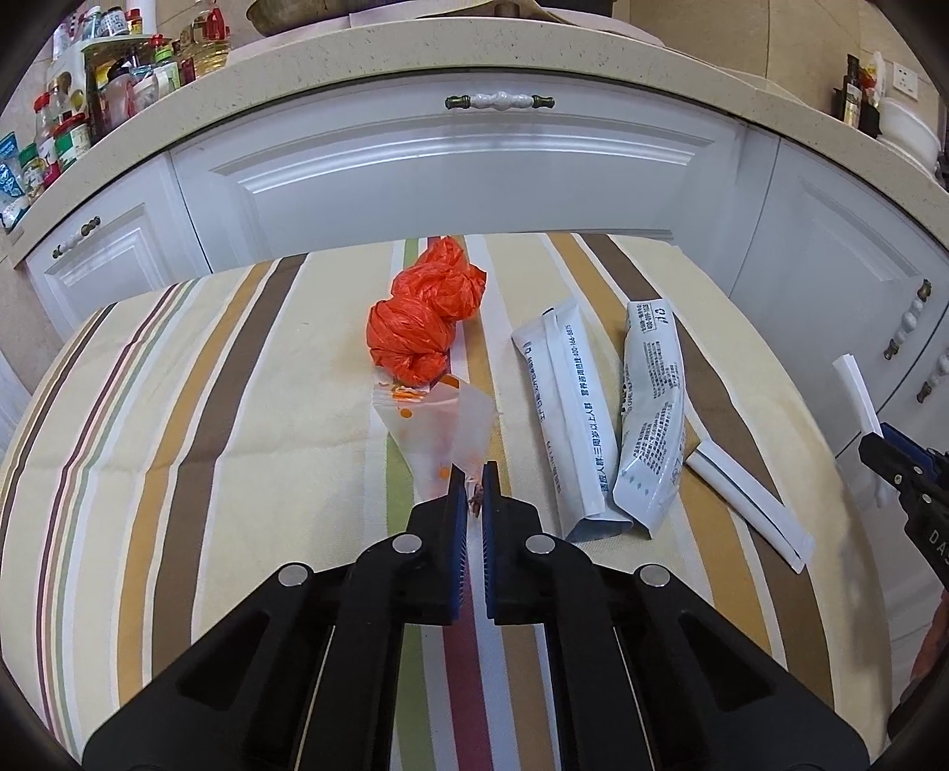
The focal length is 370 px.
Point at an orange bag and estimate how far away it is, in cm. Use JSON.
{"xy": [410, 327], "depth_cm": 17.2}
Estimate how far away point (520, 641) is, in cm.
10.7
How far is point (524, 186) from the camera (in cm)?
40.4
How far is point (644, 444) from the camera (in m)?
0.13
